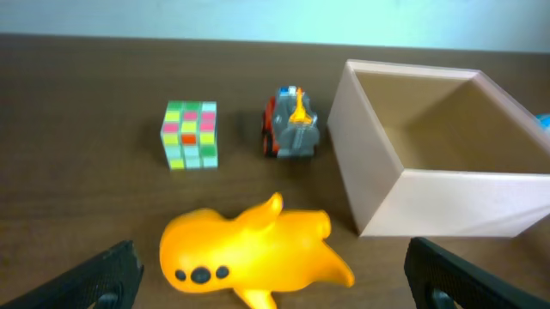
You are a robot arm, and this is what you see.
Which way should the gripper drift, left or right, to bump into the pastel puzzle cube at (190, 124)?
left
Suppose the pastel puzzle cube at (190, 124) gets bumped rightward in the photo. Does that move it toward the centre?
yes
